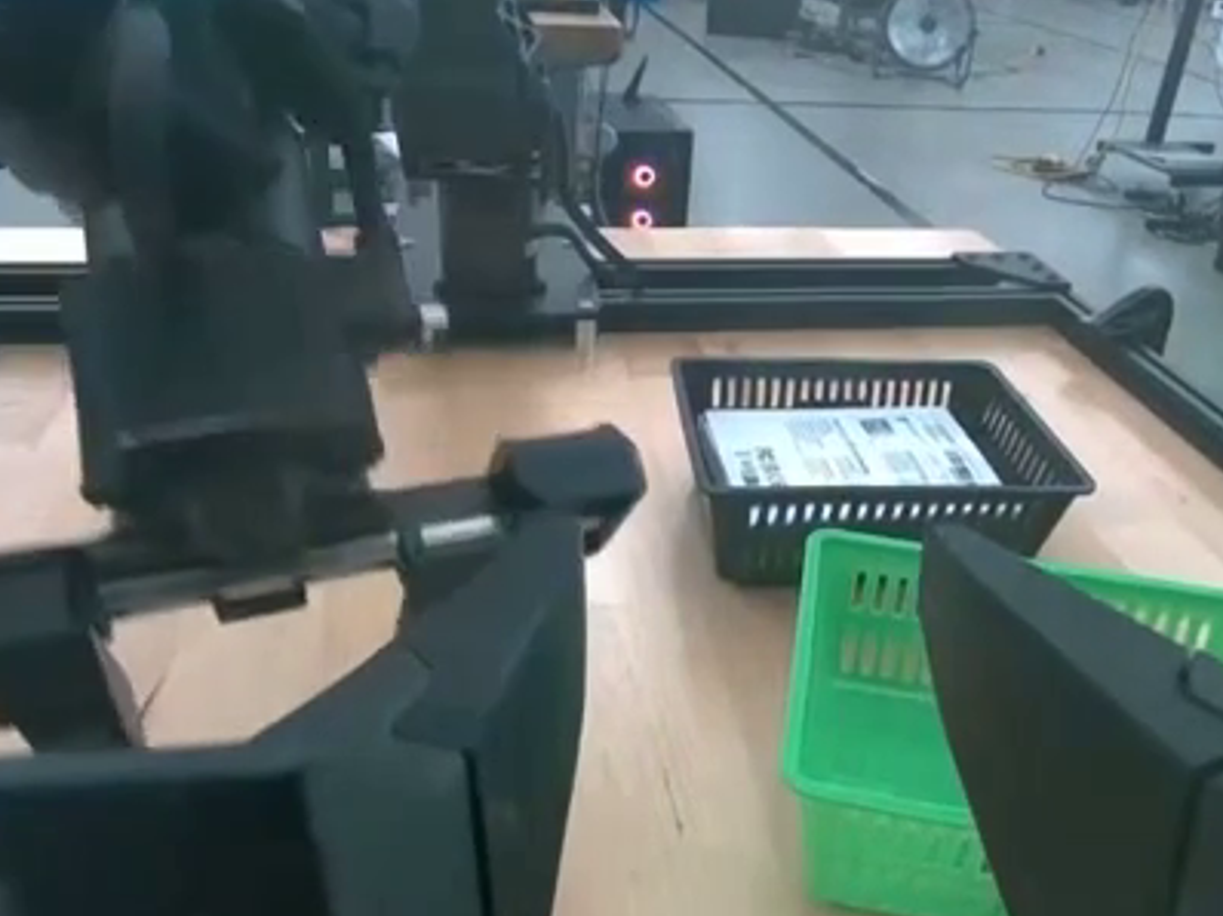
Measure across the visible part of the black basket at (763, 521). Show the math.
Actual size ≈ 15.4 cm
Edges: (696, 471), (1083, 471)
Size in pixels = 1083 - 696 = 387 px
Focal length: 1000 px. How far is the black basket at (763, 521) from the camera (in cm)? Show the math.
Depth = focal length × actual size / size in pixels = 1000 × 15.4 / 387 = 39.8 cm
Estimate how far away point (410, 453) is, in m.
0.468
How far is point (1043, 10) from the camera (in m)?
4.988
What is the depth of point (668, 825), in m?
0.297
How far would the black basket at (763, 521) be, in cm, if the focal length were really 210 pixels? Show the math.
Depth = focal length × actual size / size in pixels = 210 × 15.4 / 387 = 8.4 cm
